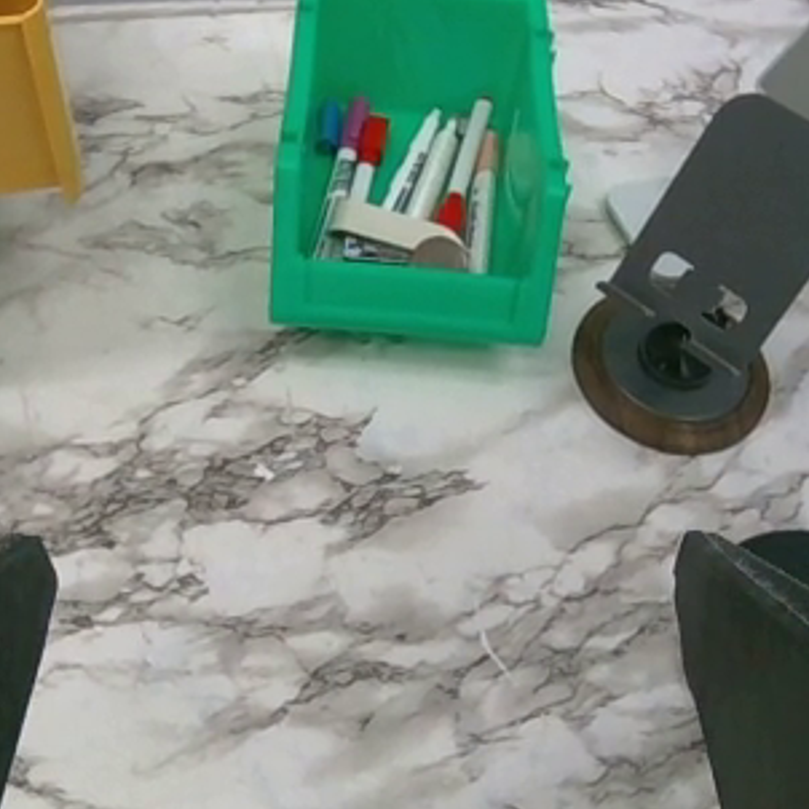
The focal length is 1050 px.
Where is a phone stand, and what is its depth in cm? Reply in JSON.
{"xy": [767, 191], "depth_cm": 41.2}
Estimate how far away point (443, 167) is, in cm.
53.5
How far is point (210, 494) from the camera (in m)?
0.43
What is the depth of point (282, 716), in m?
0.38
